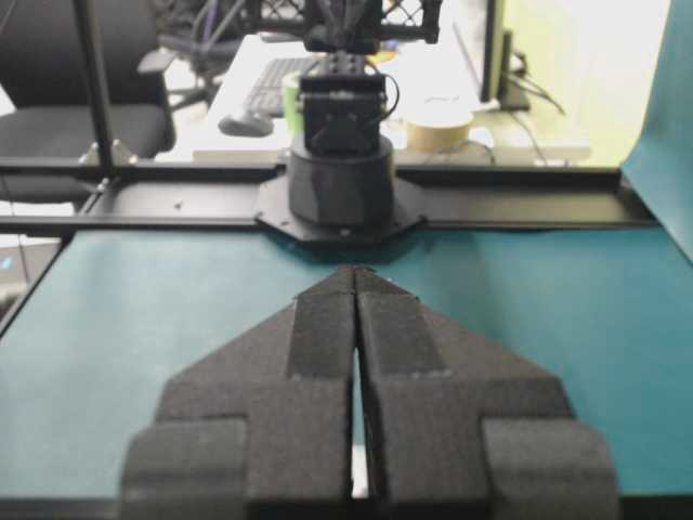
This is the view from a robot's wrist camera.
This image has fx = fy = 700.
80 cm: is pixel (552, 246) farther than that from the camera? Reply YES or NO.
NO

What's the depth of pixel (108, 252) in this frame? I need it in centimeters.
Approximately 60.3 cm

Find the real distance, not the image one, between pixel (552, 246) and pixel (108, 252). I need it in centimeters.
Approximately 37.8 cm

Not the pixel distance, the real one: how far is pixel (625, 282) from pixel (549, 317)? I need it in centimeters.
Approximately 8.6 cm

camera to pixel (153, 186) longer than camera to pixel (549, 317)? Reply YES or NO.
YES

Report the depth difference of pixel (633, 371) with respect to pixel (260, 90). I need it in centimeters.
Approximately -71.9 cm

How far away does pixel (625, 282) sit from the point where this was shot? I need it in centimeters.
Approximately 54.6 cm

